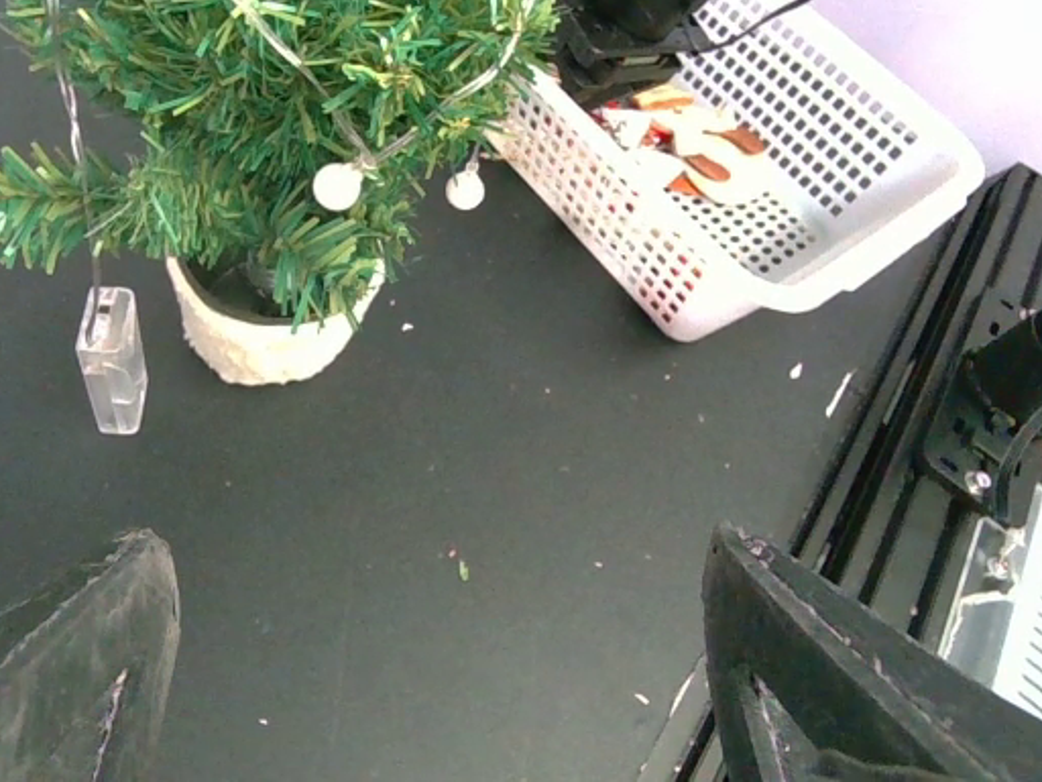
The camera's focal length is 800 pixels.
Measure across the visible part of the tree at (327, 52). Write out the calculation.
True span ≈ 14.5 cm
Opposite edges: (63, 3), (513, 88)
Span in pixels = sqrt((513 - 63)^2 + (88 - 3)^2) = 458 px
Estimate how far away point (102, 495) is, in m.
0.363
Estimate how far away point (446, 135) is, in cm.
24.6
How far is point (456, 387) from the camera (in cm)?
44.3
